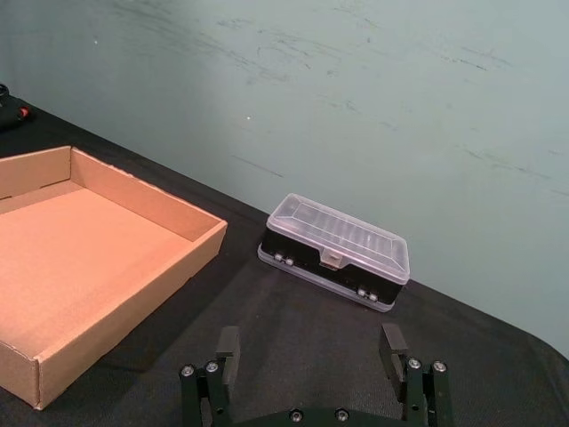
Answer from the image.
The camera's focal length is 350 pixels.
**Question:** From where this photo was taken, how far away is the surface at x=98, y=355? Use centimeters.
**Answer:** Looks like 22.3cm.

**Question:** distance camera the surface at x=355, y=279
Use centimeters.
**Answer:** Around 36.0cm.

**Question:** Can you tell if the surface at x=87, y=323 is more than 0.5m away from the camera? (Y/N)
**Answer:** N.

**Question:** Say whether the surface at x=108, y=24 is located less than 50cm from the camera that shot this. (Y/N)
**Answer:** N.

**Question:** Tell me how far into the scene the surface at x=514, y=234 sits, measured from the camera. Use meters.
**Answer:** I'd estimate 0.626m.

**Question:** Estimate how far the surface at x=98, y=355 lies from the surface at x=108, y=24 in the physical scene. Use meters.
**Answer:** The distance is about 0.784m.

